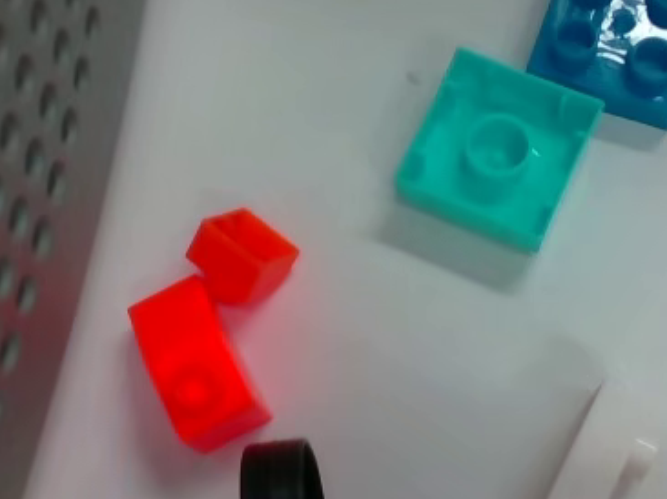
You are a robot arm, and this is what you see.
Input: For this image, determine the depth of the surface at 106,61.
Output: The depth is 21.5 centimetres.
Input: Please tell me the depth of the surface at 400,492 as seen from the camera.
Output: 21.3 centimetres or so.
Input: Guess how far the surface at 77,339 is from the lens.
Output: The depth is 22.8 centimetres.
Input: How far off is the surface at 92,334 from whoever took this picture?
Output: 22.8 centimetres.
